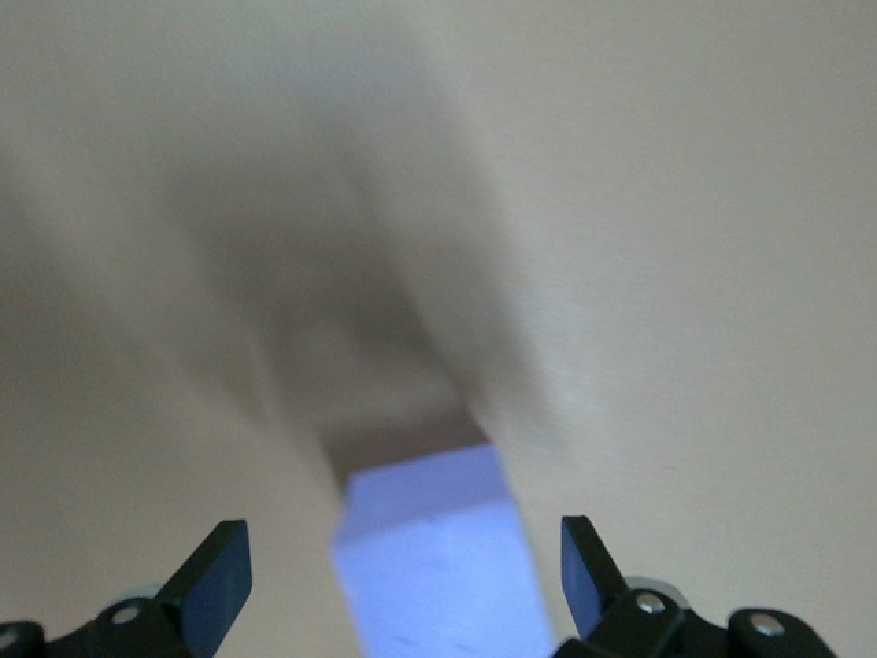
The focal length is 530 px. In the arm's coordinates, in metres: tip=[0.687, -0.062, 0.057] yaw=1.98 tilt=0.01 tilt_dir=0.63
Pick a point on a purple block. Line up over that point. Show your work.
Purple block: at (437, 565)
Where the gripper would land: (406, 524)
Error right in the image: about 0.010 m
Error up in the image: about -0.011 m
Image right, in the arm's axes = (cos(yaw), sin(yaw)) = (cos(1.98), sin(1.98)) = (-0.398, 0.917)
Image up, in the arm's axes = (-sin(yaw), cos(yaw)) = (-0.917, -0.398)
Move = error right * image right + error up * image up = 0.010 * (-0.398, 0.917) + (-0.011) * (-0.917, -0.398) = (0.006, 0.014) m
Goal = tip + move = (0.687, -0.062) + (0.006, 0.014) = (0.693, -0.048) m
Distance to move = sqrt(0.006^2 + 0.014^2) = 0.015 m
Lined up to begin with (within 0.02 m)? 0.015 < 0.02, so yes
